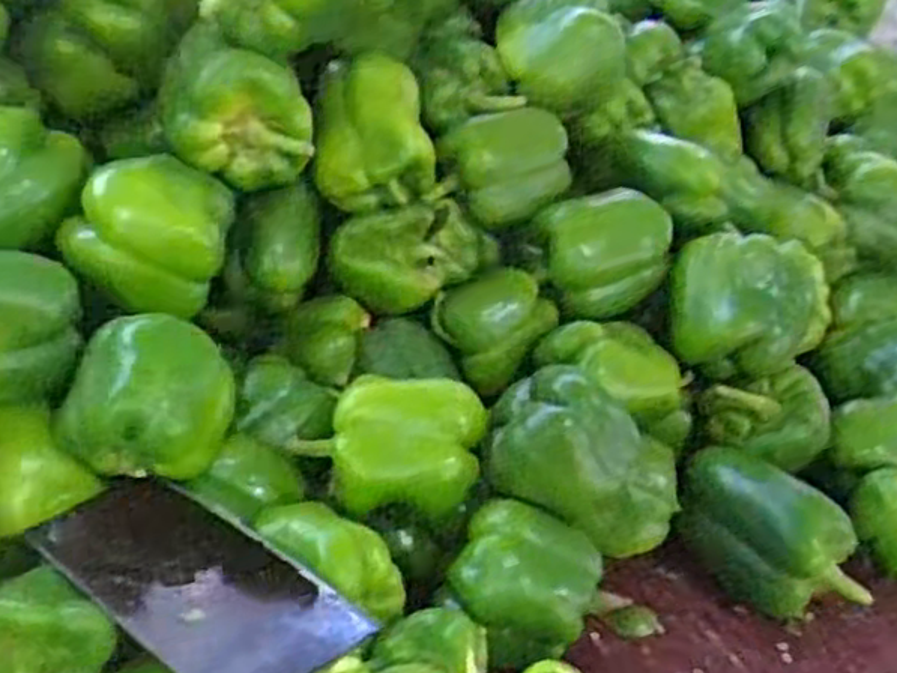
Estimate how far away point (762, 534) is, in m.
0.650
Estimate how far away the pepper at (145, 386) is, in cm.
58.0
